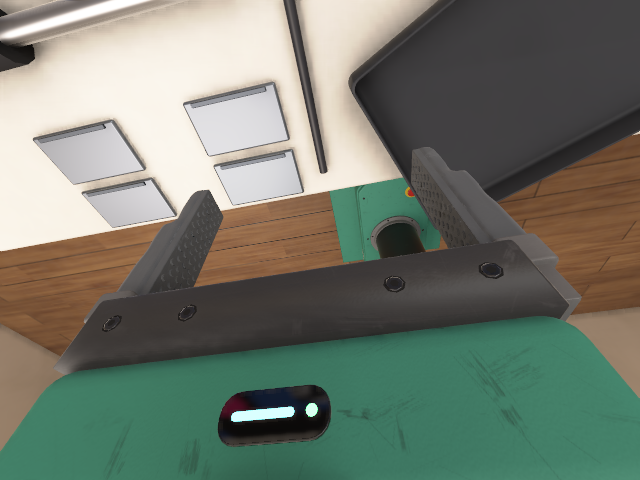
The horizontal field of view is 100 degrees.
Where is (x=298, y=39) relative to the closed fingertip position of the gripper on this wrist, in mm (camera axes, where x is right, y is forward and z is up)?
(-14, 89, 149)

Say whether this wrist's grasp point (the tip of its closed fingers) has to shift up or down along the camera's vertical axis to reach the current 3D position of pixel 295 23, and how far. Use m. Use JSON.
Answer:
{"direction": "up", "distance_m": 0.157}

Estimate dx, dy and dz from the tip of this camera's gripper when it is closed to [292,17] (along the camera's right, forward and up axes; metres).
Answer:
(-0.018, 0.078, 0.160)

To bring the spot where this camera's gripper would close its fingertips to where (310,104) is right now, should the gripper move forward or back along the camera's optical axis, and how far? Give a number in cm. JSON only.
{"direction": "forward", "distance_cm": 12.4}

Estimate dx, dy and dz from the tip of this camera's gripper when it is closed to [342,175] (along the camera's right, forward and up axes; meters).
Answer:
(0.034, 0.189, 0.052)

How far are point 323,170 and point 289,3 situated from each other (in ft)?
0.503

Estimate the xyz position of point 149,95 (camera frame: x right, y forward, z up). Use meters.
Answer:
(-0.175, 0.274, 0.148)

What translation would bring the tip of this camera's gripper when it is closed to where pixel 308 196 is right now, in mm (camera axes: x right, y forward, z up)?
(-47, 1066, 168)

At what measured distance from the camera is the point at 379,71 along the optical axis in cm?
26.2

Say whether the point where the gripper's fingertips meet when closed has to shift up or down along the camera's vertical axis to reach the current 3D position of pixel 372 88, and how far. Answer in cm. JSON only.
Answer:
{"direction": "up", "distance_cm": 12.4}

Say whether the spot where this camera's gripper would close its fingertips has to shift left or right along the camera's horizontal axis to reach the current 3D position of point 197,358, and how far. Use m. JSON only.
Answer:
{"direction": "left", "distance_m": 0.021}

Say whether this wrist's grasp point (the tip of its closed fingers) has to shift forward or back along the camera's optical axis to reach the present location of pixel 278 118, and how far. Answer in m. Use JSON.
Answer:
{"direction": "forward", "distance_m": 0.136}

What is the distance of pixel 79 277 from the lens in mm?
1532

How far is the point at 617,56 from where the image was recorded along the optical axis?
258 mm

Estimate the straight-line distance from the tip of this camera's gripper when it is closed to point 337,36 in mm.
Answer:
186

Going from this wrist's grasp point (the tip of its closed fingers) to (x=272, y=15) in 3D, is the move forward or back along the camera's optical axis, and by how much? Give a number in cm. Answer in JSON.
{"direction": "forward", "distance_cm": 8.6}

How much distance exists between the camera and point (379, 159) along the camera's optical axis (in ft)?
1.068

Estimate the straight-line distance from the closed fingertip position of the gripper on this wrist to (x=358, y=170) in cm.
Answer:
20.1
